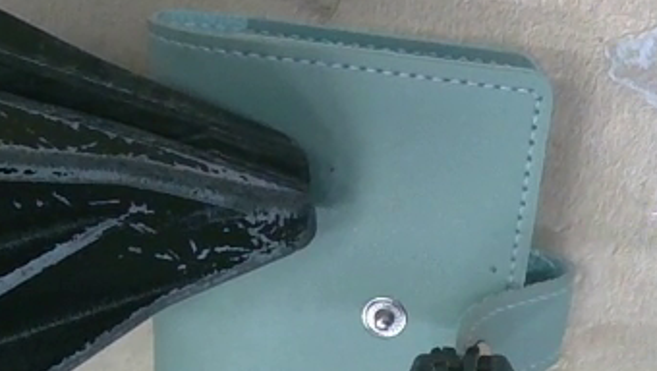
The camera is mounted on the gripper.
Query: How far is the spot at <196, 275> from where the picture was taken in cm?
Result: 14.3 cm
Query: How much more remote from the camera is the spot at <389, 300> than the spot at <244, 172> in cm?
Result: 2.8 cm
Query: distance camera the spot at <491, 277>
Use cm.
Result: 16.0 cm
